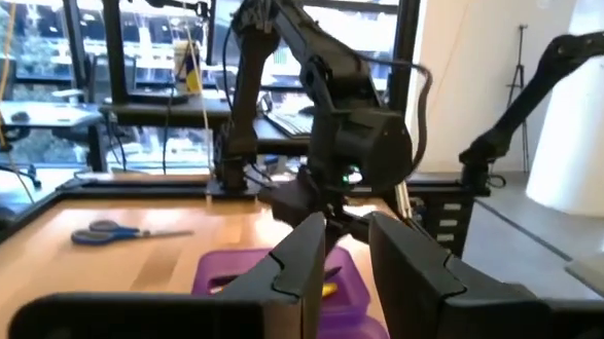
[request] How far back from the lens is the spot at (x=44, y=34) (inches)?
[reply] 119in from the camera.
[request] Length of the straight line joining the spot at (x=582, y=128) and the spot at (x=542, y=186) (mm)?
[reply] My estimate is 625mm.
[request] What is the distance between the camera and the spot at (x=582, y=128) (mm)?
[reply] Estimated at 2597mm.
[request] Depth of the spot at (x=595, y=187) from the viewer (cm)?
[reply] 267cm, roughly.
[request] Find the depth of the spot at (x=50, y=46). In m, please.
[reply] Looks like 3.05m.
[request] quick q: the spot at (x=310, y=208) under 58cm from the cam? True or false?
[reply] true
